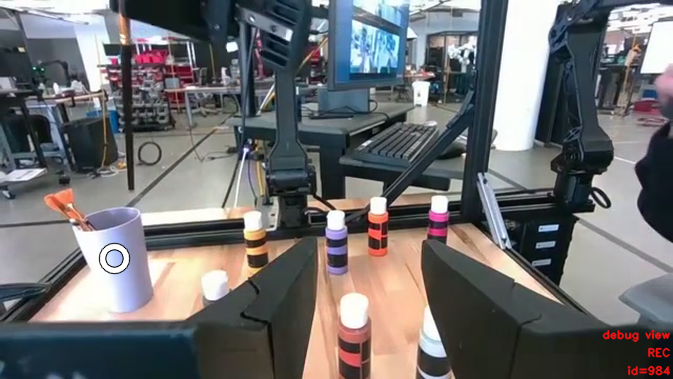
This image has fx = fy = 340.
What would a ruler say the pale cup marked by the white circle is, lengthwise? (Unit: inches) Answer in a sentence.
Tip to tip, the pale cup marked by the white circle measures about 5.7 inches.
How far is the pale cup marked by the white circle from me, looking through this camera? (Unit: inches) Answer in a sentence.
The z-distance from the camera to the pale cup marked by the white circle is 17.2 inches.
